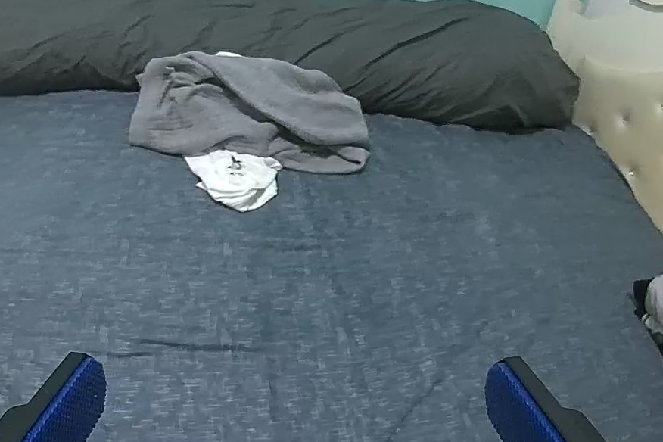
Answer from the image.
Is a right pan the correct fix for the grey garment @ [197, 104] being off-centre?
No

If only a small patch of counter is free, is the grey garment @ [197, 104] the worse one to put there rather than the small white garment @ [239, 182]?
Yes

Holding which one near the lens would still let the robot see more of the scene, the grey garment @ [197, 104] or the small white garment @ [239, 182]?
The small white garment

